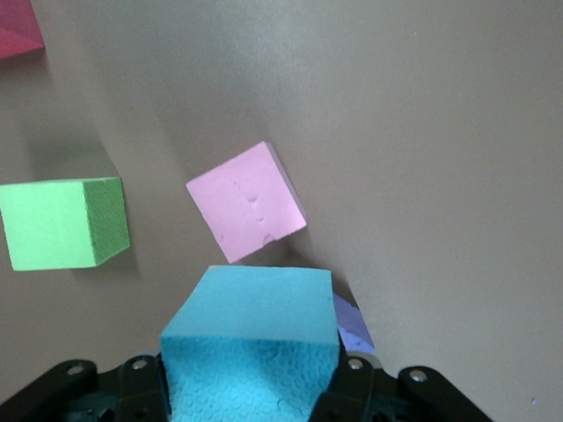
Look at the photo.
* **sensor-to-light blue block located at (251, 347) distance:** 4.3 inches.
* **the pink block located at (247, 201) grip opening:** 2.4 inches.
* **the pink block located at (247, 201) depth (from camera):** 8.9 inches.
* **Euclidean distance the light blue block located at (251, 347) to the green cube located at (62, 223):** 7.4 inches.
